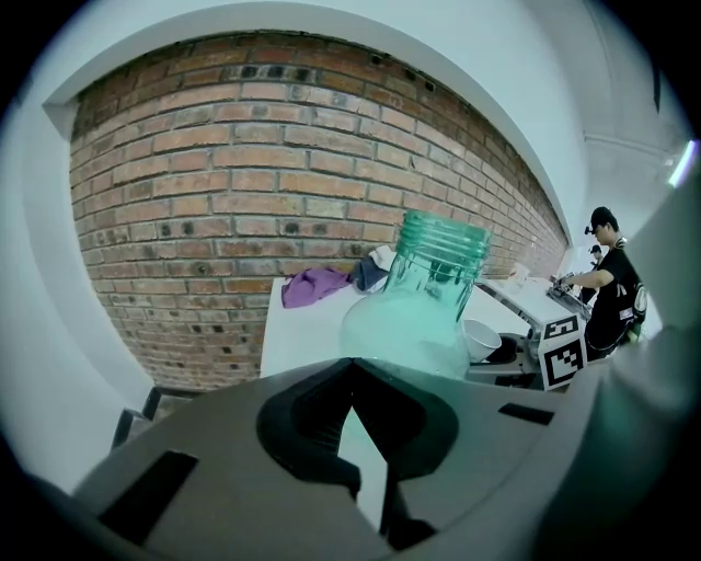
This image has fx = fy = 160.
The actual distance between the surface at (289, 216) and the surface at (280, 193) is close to 6.3 centimeters.
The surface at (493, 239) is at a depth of 72.4 centimeters.
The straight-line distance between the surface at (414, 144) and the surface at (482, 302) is 58.4 centimeters.
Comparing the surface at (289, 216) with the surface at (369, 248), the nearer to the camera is the surface at (289, 216).
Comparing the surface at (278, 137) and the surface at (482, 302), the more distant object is the surface at (482, 302).
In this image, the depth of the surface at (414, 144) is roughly 40.4 centimeters.
